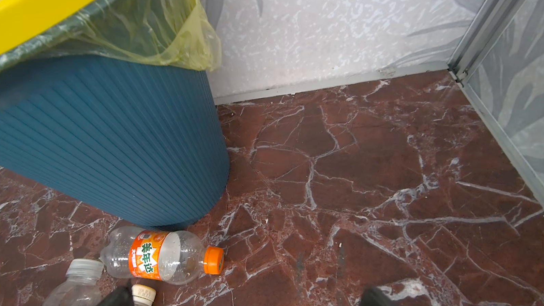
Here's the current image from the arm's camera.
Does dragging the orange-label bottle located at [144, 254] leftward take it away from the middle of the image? yes
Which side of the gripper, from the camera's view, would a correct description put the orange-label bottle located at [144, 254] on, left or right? left
